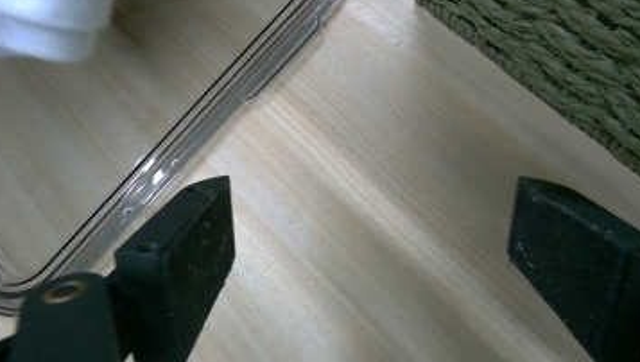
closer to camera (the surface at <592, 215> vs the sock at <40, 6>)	surface at <592, 215>
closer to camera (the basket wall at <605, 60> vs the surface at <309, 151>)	basket wall at <605, 60>
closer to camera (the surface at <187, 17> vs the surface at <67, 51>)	surface at <67, 51>
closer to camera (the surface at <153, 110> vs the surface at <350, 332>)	surface at <350, 332>
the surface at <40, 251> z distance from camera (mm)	160
